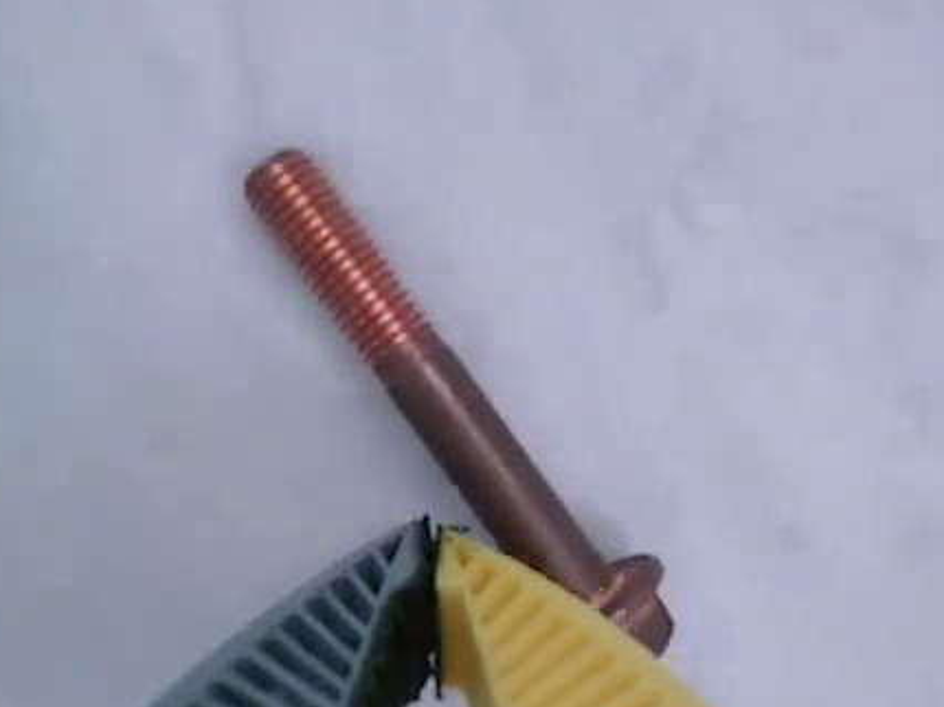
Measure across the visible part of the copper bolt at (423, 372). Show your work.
Real span ≈ 8.0 cm
Edge pixels: (250, 171), (662, 651)
Span in pixels = sqrt((662 - 250)^2 + (651 - 171)^2) = 633 px
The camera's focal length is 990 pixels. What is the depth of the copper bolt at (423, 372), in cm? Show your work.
Distance from the camera = focal length * real span / span in pixels = 990 * 8.0 / 633 = 12.5 cm
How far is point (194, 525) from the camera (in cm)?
13.8
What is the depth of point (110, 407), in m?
0.14
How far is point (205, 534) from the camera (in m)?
0.14
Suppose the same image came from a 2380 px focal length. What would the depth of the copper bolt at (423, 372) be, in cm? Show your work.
Distance from the camera = focal length * real span / span in pixels = 2380 * 8.0 / 633 = 30.1 cm
